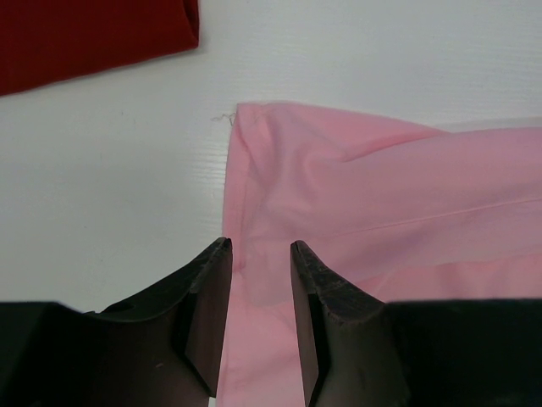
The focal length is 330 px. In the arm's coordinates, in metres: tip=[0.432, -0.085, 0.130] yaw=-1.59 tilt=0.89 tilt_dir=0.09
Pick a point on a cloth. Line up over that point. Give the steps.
Cloth: at (420, 212)
Where the gripper would land: (285, 227)
Gap right in the image ≈ 0.101 m
Gap up in the image ≈ 0.011 m
Image right, in the arm's axes = (cos(yaw), sin(yaw)) = (cos(-1.59), sin(-1.59)) = (-0.019, -1.000)
Image up, in the arm's axes = (-sin(yaw), cos(yaw)) = (1.000, -0.019)
Move = gap right * image right + gap up * image up = 0.101 * (-0.019, -1.000) + 0.011 * (1.000, -0.019) = (0.009, -0.101) m
Goal = tip + move = (0.432, -0.085) + (0.009, -0.101) = (0.441, -0.186) m
Distance to move = sqrt(0.009^2 + (-0.101)^2) = 0.101 m
Lined up before the move (within 0.02 m)? 0.101 >= 0.02, so no
